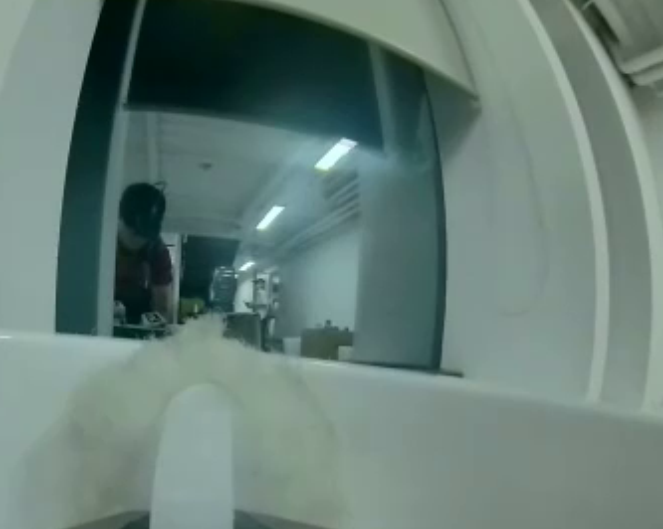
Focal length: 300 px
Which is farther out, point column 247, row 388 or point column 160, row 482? point column 247, row 388
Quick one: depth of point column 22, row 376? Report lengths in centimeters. 8.7 cm
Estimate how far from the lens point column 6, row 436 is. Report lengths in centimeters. 7.2 cm
